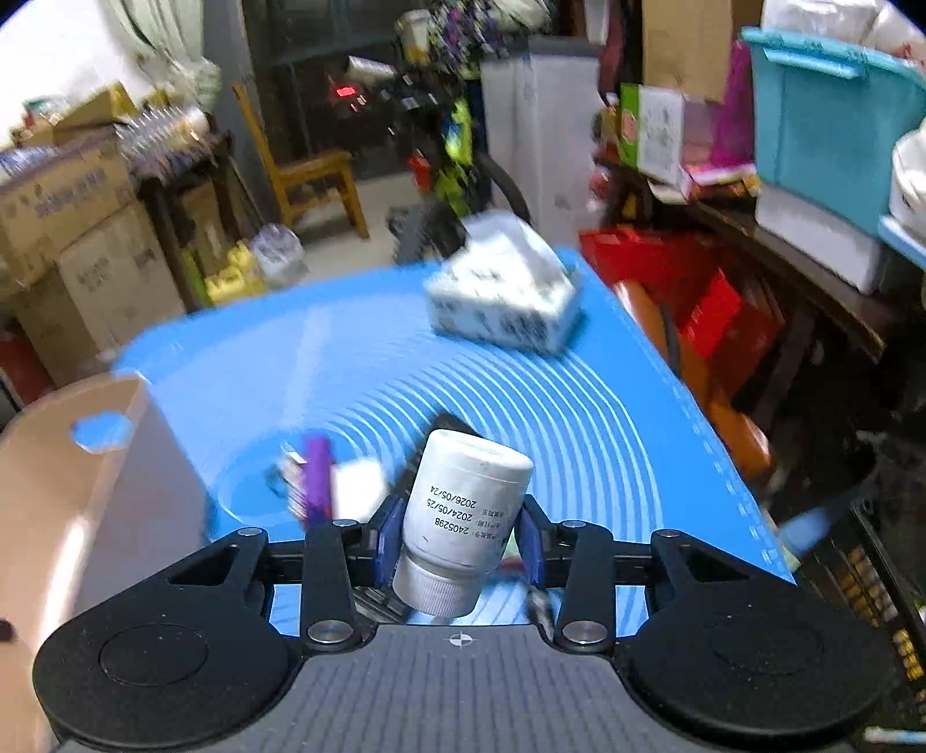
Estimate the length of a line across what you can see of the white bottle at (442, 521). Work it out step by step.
Real size: about 3.0 cm
Endpoints: (405, 510), (507, 542)
Size in pixels = sqrt((507 - 405)^2 + (542 - 510)^2) = 107 px
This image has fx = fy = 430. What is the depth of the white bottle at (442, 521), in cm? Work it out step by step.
Distance = focal length * real size / size in pixels = 430 * 3.0 / 107 = 12.1 cm
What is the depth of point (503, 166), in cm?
151.9
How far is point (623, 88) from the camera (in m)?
0.78
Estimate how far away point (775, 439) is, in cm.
61.7
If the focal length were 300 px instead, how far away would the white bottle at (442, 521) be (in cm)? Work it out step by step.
Distance = focal length * real size / size in pixels = 300 * 3.0 / 107 = 8.4 cm
